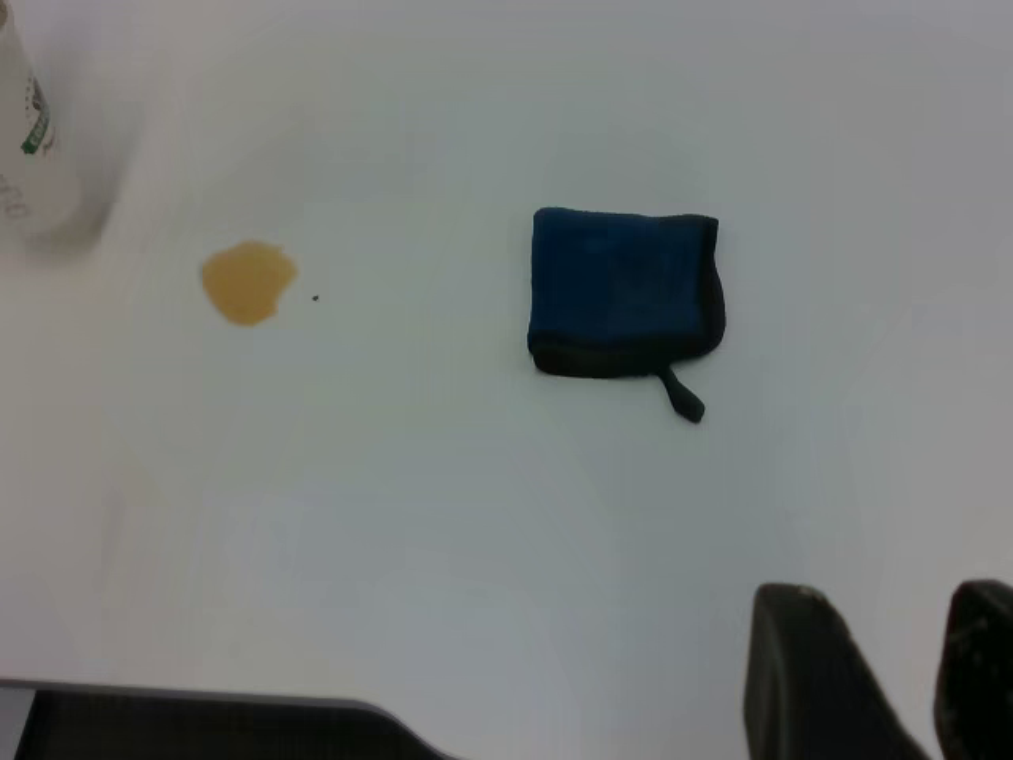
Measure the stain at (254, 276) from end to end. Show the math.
Physical size ≈ 5.6 cm
Edges: (213, 304), (286, 255)
Apparent size = sqrt((286 - 213)^2 + (304 - 255)^2) = 88 px
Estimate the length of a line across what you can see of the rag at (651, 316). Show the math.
Physical size ≈ 11.5 cm
Edges: (531, 311), (725, 320)
Apparent size = sqrt((725 - 531)^2 + (320 - 311)^2) = 194 px
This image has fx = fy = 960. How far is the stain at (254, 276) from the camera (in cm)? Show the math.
Distance from the camera = focal length * physical size / apparent size = 960 * 5.6 / 88 = 61.1 cm
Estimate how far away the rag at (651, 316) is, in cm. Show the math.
Distance from the camera = focal length * physical size / apparent size = 960 * 11.5 / 194 = 56.9 cm
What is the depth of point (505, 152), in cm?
66.2
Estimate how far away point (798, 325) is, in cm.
57.1
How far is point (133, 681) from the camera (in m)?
0.48
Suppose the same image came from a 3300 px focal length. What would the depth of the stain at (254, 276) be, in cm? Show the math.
Distance from the camera = focal length * physical size / apparent size = 3300 * 5.6 / 88 = 210.0 cm
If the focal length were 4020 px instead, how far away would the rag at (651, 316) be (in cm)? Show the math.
Distance from the camera = focal length * physical size / apparent size = 4020 * 11.5 / 194 = 238.3 cm
